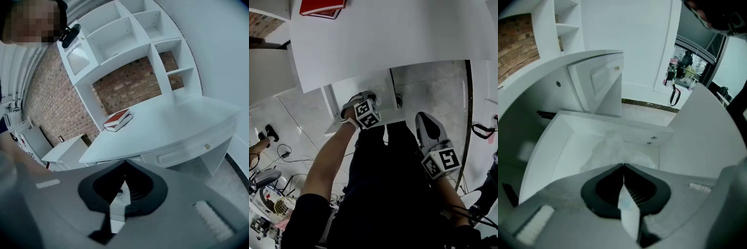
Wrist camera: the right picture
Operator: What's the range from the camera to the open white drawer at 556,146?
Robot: Around 6.0 in
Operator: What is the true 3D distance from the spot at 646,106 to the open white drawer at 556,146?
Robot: Around 49.3 in
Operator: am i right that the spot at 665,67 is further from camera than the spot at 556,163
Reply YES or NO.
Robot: YES
